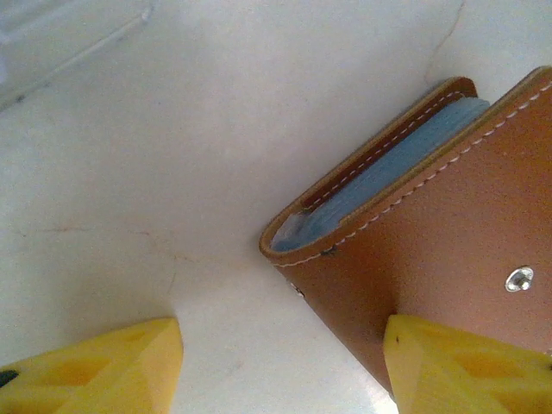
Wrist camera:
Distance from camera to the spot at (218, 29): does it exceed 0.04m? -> yep
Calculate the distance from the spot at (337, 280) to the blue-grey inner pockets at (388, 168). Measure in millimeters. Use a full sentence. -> The blue-grey inner pockets at (388, 168) lies at a distance from the spot at (337, 280) of about 31mm.
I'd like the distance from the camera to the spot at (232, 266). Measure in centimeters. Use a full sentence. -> Measured from the camera, the spot at (232, 266) is 9.1cm away.
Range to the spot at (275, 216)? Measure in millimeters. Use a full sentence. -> Measured from the camera, the spot at (275, 216) is 91mm away.
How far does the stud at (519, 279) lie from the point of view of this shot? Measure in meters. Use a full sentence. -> The stud at (519, 279) lies at roughly 0.095m from the camera.
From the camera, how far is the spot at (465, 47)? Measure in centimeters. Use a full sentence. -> From the viewpoint of this photo, the spot at (465, 47) is 9.4cm away.
